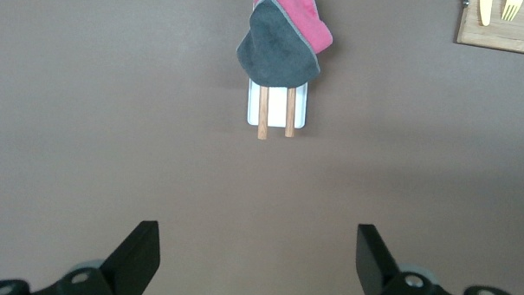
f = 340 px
Compute the distance along the gripper's forward axis from the finger tips to the cloth seen at (275, 55). (in millimetres) -> 329 millimeters
Estimate the sideways and vertical offset of the cloth seen at (275, 55) from the gripper's line of sight. (in millimetres) -> 4 millimeters to the right, then 117 millimeters up
